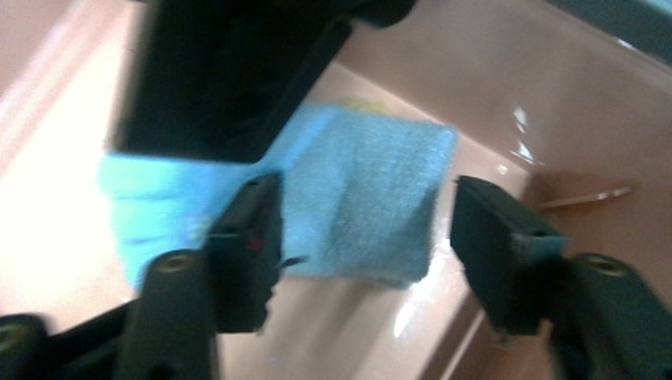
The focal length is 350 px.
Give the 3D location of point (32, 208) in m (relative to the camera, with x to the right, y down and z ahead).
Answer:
(-0.139, 0.008, 0.156)

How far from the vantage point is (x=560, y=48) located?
93mm

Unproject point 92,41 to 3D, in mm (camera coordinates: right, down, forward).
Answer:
(-118, -72, 166)

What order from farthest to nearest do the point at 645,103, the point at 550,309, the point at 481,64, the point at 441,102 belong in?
the point at 441,102, the point at 481,64, the point at 645,103, the point at 550,309

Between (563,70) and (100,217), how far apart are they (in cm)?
18.7

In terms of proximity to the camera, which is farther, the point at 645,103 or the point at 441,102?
the point at 441,102

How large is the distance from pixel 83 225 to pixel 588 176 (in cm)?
21.3

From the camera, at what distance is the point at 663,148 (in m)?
0.10

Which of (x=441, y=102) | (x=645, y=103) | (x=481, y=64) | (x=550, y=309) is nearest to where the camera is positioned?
(x=550, y=309)

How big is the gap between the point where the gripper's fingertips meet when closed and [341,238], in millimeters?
14

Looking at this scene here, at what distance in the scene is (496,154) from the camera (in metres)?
0.15

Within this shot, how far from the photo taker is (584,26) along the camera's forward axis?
3.33 inches

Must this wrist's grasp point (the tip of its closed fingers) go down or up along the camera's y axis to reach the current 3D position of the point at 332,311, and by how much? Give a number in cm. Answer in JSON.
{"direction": "down", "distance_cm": 4.3}

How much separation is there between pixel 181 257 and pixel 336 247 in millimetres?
61

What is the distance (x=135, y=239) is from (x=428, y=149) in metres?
0.12

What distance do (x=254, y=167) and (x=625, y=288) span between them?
0.11 meters

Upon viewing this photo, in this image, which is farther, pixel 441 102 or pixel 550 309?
pixel 441 102

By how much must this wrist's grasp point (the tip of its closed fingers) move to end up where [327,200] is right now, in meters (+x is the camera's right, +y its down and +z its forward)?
(-0.013, -0.004, 0.010)

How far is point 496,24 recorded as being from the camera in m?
0.10

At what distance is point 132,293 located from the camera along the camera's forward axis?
149 mm

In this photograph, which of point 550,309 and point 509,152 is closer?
point 550,309

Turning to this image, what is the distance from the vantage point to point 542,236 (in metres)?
0.07

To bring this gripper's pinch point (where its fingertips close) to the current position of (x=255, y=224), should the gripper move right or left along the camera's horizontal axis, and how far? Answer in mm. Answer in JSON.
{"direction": "left", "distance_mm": 27}

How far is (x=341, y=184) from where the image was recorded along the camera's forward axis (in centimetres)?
12.4

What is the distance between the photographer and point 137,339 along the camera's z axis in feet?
0.16

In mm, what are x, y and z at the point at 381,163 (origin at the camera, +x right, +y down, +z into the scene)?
(16, -9, 122)

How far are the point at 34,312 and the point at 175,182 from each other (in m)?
0.09
